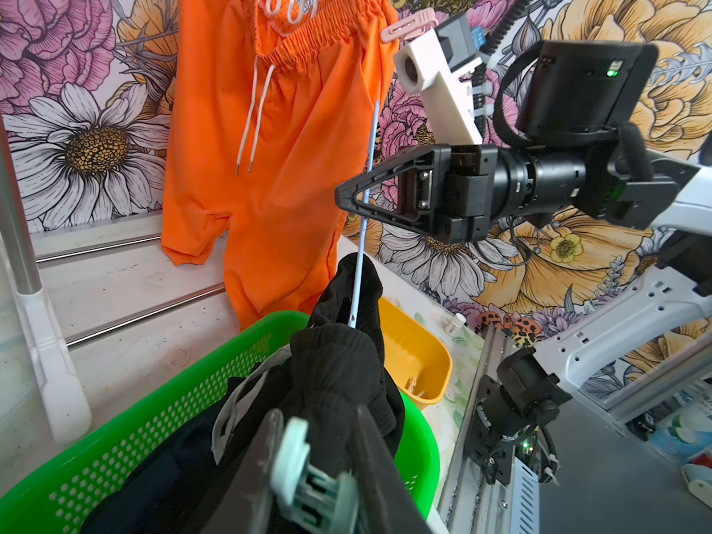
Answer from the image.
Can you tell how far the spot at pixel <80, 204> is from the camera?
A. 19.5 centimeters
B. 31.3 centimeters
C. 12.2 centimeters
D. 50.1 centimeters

D

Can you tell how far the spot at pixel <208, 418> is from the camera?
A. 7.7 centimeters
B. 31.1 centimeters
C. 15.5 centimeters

B

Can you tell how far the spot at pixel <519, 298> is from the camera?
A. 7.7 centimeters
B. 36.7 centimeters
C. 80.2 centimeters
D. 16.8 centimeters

C

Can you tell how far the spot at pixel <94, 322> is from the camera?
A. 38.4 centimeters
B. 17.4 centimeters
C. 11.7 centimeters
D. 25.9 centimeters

A

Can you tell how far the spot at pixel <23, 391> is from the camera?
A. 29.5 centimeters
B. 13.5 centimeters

A

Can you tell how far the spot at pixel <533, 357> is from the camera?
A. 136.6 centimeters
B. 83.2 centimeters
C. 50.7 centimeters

C

